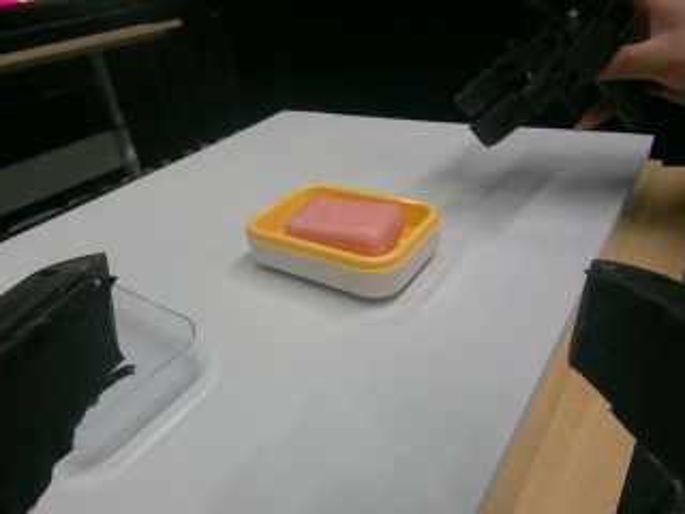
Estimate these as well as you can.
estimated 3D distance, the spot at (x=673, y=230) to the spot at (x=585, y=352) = 350 mm
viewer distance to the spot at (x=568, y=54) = 332 mm
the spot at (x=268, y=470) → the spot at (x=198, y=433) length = 46 mm
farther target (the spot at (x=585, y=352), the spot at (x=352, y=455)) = The spot at (x=352, y=455)
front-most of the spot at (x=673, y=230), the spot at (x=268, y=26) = The spot at (x=673, y=230)
